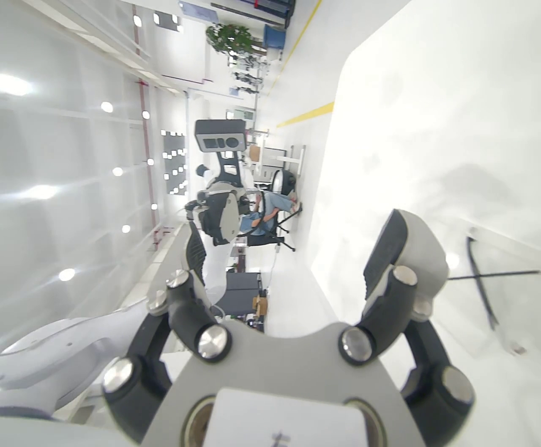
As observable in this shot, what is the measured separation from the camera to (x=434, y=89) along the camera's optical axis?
250 millimetres

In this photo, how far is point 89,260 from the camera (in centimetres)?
453.2

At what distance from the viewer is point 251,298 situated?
469.1 cm

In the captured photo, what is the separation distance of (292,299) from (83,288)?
508.9cm

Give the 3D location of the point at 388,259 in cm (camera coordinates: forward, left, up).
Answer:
(8.1, -4.4, -2.2)

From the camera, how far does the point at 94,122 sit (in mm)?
4653

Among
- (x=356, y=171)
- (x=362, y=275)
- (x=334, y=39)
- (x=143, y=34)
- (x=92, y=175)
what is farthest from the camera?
(x=143, y=34)

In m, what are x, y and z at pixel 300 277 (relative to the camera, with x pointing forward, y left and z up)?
(2.611, -0.190, -0.942)

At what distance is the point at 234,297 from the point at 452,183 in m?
5.140

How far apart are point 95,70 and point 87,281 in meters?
5.149

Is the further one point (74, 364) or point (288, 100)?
point (288, 100)

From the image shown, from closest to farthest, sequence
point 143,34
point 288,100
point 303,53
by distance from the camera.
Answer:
point 303,53, point 288,100, point 143,34

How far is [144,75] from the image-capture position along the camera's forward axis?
5806 millimetres

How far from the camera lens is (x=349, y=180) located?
0.423 meters

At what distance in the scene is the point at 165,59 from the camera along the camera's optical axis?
235.35 inches

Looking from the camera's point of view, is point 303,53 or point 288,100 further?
point 288,100

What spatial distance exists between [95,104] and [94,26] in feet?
5.351

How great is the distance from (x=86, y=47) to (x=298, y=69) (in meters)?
5.126

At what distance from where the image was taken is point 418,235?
7.8 cm

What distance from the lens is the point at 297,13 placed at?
3609 mm

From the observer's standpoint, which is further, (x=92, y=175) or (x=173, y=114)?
(x=173, y=114)

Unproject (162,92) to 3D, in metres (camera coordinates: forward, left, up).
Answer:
(6.376, 4.200, 3.925)

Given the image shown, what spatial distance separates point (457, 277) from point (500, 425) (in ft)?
0.411
